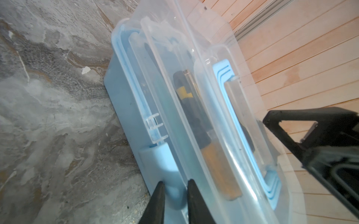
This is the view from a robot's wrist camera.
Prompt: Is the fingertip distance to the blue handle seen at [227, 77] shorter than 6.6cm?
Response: nope

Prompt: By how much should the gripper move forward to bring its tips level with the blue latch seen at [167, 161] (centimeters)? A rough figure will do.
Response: Approximately 1cm.

